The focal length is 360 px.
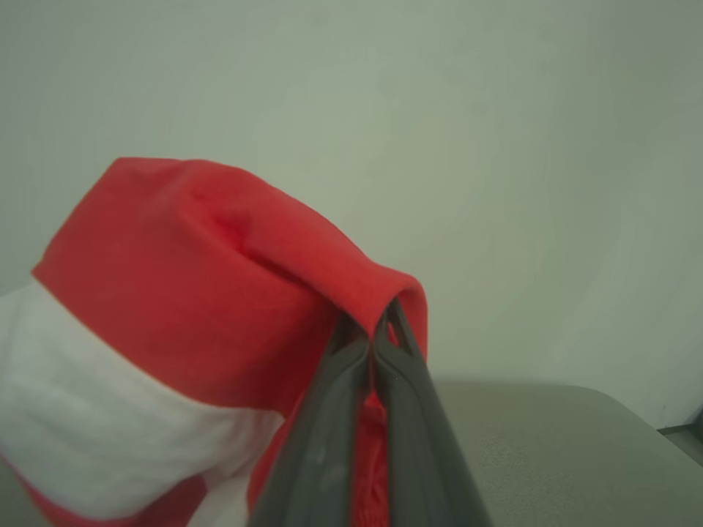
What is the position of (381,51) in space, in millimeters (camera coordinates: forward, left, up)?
(357, -29, 203)

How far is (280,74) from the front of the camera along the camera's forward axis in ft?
1.17

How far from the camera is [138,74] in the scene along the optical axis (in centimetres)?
34.1

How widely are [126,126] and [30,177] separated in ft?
0.35

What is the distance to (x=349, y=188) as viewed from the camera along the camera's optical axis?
41.2 centimetres

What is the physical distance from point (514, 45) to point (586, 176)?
198 mm

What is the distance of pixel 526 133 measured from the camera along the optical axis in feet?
1.34

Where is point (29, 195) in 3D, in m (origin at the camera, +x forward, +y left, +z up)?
(0.371, 0.308, 0.064)

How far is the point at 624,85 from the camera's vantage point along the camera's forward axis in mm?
413

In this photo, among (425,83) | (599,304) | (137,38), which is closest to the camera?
(137,38)

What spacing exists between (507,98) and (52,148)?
0.45 metres

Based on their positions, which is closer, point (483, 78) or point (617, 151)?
point (483, 78)

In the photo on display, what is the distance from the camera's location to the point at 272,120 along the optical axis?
14.71 inches

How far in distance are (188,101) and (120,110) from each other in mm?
60

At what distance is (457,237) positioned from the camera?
46.1 cm

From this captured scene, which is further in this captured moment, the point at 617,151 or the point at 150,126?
the point at 617,151

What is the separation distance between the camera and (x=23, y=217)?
1.238 feet
